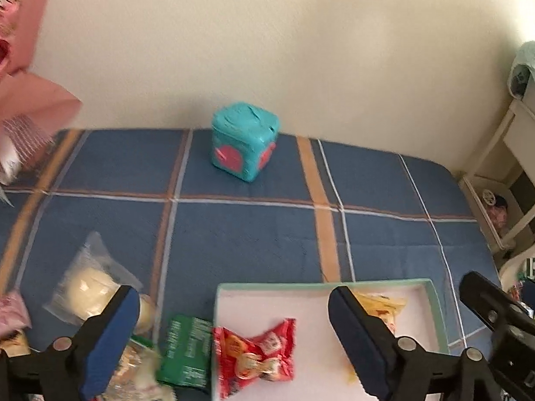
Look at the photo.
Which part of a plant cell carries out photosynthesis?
The chloroplast
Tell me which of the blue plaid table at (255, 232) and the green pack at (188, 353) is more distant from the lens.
blue plaid table
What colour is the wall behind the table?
Off-white
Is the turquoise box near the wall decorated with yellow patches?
No, the patches on the turquoise box are pinkish red.
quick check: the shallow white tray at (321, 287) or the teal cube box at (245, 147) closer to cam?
shallow white tray
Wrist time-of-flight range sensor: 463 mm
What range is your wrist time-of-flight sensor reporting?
My wrist time-of-flight sensor is reporting 463 mm.
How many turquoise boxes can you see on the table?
There is one turquoise box.
